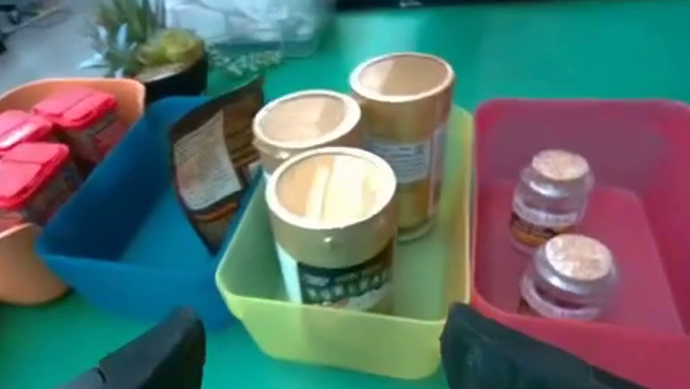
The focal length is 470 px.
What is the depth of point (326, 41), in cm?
59.3
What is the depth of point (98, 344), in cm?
31.4
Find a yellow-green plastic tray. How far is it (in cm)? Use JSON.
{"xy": [379, 344], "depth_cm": 23.7}
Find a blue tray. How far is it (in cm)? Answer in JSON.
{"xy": [120, 244], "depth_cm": 36.1}
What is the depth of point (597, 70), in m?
0.454
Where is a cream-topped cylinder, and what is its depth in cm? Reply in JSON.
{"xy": [405, 80], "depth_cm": 27.3}
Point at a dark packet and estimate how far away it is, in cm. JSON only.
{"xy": [213, 153], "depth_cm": 30.3}
